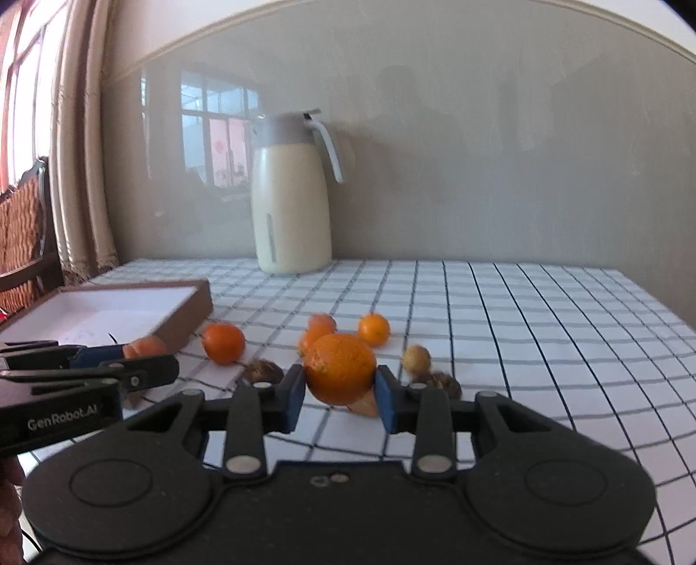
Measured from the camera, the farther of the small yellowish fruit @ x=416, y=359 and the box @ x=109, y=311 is the box.
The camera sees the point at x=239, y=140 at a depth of 0.601 m.
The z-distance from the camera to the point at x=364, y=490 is 0.051 m.
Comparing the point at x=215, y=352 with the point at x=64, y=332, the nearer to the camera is the point at x=215, y=352.
